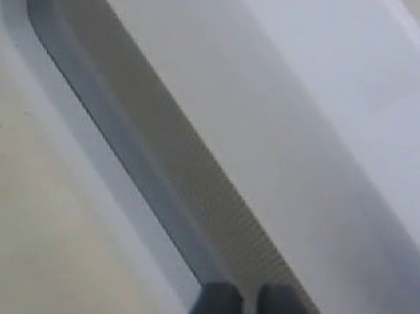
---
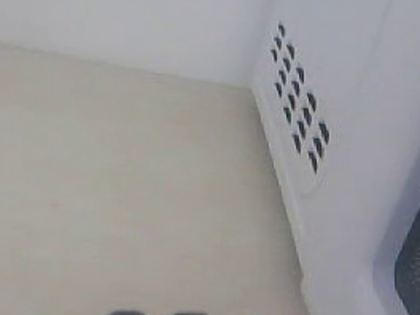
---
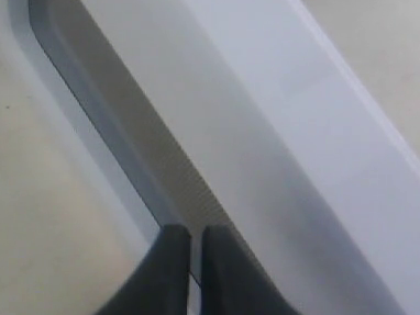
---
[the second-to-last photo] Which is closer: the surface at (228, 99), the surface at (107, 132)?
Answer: I'd say the surface at (107, 132).
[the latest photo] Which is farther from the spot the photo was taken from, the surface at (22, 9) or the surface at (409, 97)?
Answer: The surface at (409, 97).
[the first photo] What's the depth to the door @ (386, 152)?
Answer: 4.8 inches from the camera.
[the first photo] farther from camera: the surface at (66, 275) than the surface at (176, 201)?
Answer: Yes.
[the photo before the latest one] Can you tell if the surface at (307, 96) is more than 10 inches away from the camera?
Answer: Yes.
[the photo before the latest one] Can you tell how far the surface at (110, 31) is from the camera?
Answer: Close to 25.2 inches.
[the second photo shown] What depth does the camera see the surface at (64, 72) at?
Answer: 25.0 inches.
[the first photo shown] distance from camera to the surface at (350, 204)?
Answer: 5.1 inches.
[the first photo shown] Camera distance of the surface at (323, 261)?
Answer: It's 5.8 inches away.
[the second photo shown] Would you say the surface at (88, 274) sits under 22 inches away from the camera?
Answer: Yes.
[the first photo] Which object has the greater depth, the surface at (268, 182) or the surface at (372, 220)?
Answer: The surface at (268, 182) is further.
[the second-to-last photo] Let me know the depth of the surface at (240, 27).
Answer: Estimated at 25.4 inches.
